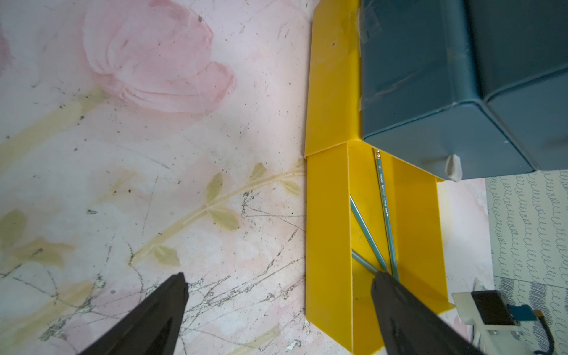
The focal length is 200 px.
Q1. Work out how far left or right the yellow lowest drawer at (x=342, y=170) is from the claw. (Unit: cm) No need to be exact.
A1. right: 6 centimeters

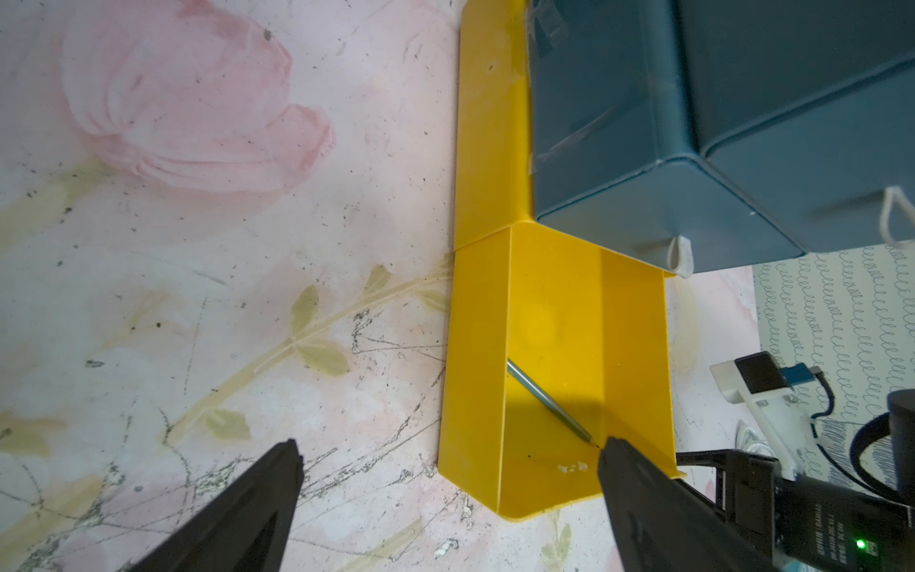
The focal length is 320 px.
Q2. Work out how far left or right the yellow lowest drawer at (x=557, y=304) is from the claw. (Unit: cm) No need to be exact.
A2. right: 9 centimeters

